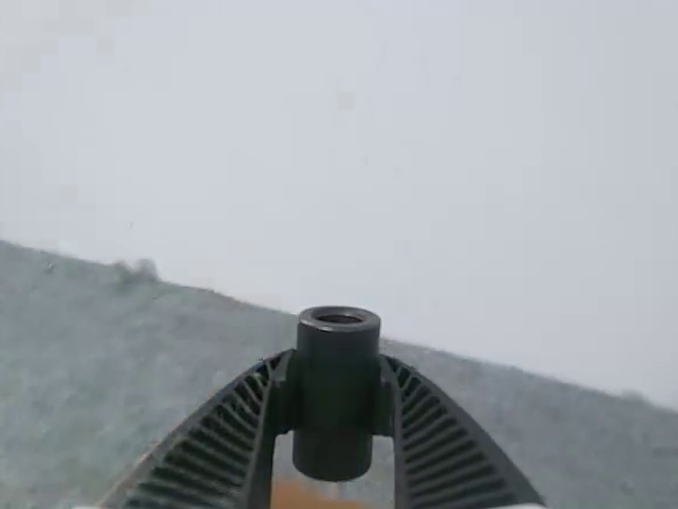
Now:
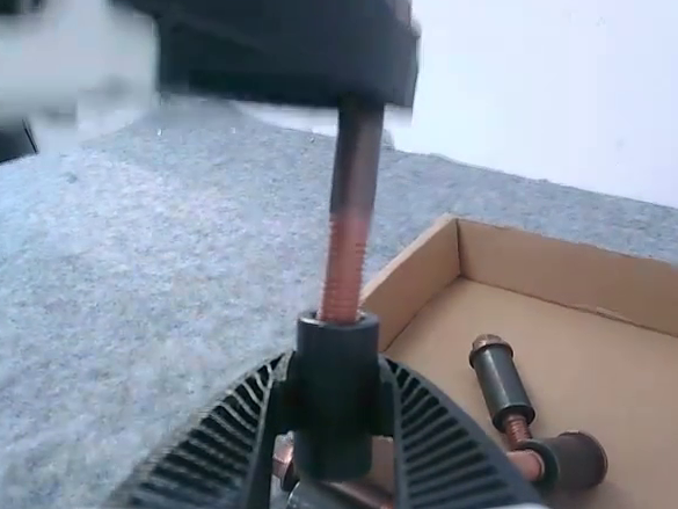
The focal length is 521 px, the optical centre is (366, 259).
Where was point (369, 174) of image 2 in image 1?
moved
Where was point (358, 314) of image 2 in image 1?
moved
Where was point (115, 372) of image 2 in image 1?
out of view
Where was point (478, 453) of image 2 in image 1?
on the gripper
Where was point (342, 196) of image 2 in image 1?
moved
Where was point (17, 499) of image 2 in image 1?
out of view
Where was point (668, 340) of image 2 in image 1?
out of view
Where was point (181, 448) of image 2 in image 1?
on the gripper
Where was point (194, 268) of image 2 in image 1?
out of view
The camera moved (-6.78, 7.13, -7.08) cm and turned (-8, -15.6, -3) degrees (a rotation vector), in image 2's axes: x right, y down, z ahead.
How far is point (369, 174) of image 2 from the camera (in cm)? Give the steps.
Match in image 1: it moved, so can't triangulate
Depth ≈ 10.9 cm
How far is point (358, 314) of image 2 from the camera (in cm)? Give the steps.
Match in image 1: it moved, so can't triangulate
Depth ≈ 11.6 cm
